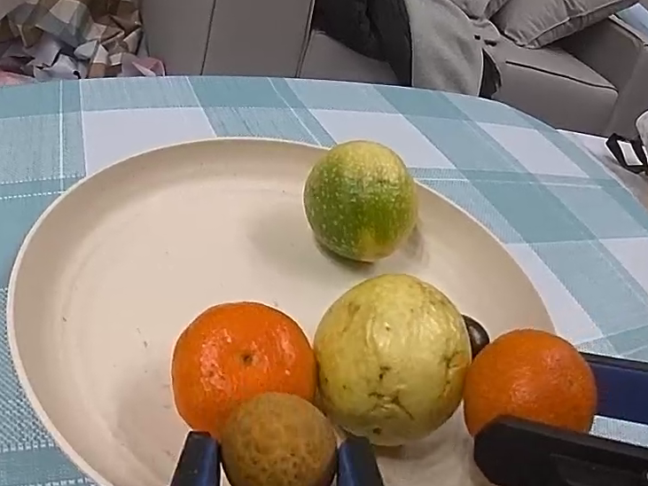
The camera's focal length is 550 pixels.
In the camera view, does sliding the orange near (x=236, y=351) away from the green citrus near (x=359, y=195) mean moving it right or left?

left

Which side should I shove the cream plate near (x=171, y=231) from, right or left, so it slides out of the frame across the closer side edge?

right

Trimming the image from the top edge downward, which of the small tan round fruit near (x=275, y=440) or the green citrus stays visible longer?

the small tan round fruit

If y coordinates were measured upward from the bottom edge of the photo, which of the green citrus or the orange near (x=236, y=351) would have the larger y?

the green citrus

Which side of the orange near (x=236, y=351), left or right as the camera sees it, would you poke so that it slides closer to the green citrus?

left

